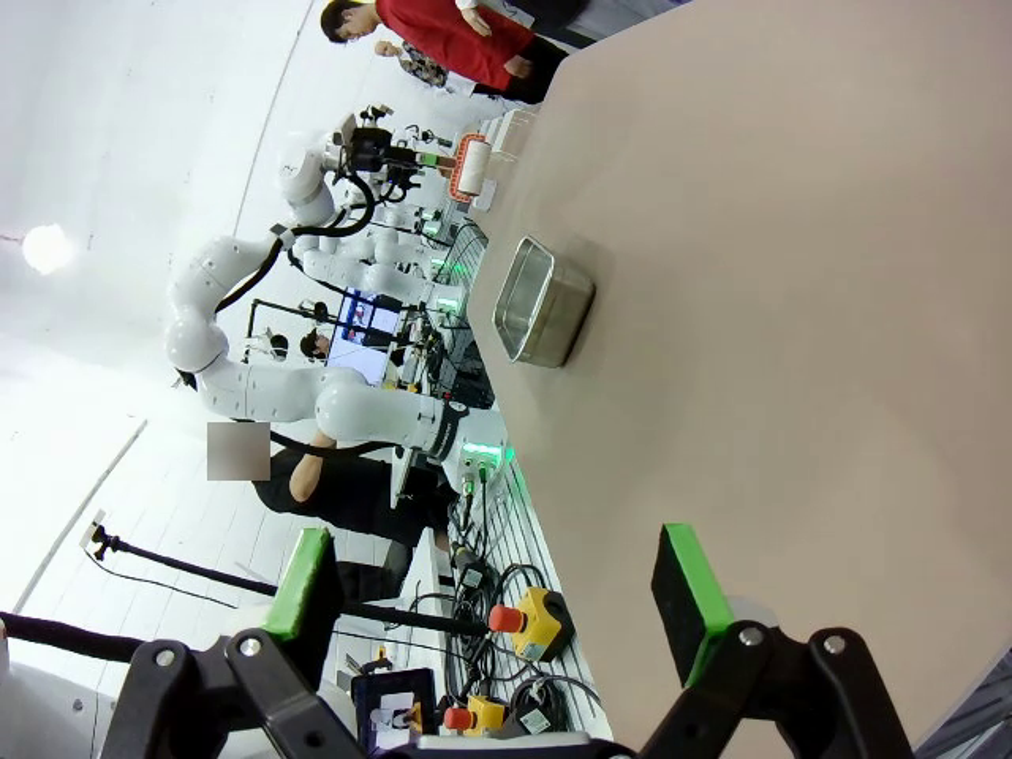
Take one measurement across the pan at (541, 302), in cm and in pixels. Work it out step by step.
Physical size ≈ 12.2 cm
Opposite edges: (521, 363), (561, 256)
Size in pixels = sqrt((561 - 521)^2 + (363 - 256)^2) = 114 px
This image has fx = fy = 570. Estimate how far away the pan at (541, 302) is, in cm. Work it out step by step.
Depth = focal length * physical size / size in pixels = 570 * 12.2 / 114 = 61.0 cm
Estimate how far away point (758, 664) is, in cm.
8.6
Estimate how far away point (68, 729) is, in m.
1.359
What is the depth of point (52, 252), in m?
3.510
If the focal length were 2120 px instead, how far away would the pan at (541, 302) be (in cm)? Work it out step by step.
Depth = focal length * physical size / size in pixels = 2120 * 12.2 / 114 = 226.9 cm
